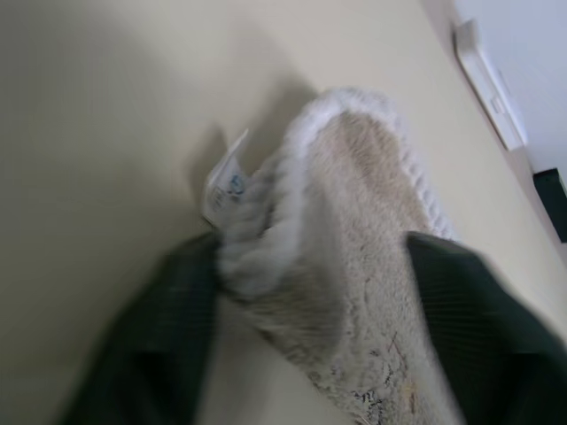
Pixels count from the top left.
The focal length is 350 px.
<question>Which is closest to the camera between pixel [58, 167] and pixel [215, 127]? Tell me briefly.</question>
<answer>That would be pixel [58, 167].</answer>
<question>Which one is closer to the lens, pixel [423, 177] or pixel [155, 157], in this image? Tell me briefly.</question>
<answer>It looks like pixel [155, 157] is nearer.</answer>
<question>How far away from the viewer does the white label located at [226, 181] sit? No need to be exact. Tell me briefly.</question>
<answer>It's 4 in away.</answer>
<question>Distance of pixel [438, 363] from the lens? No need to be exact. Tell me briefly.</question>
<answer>That's 3 in.</answer>
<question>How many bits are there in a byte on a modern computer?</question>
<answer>Eight</answer>
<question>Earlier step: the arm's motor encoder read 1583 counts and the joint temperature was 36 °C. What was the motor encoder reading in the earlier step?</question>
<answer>1583 counts</answer>
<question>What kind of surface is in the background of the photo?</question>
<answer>A plain, pale beige surface</answer>
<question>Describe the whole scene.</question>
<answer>A beige cloth with a thick white edge and a small white tag is seen close up against a plain, pale surface. Two blurry dark gripper fingers reach in from the bottom of the view, on either side of the cloth. A white object and part of a dark one are near the right edge.</answer>
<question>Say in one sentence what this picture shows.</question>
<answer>A close-up of a beige cloth with a white border and a tag, between the dark fingers of a gripper.</answer>
